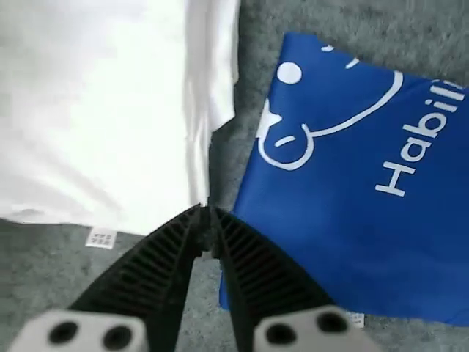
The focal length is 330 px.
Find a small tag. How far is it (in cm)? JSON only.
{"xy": [101, 237], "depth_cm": 20.4}
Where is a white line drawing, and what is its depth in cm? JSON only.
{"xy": [308, 151], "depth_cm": 17.4}
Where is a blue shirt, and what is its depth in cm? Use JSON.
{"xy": [344, 243], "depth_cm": 19.2}
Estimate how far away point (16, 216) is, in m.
0.188
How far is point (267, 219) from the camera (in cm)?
18.6
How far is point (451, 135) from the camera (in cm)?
17.3
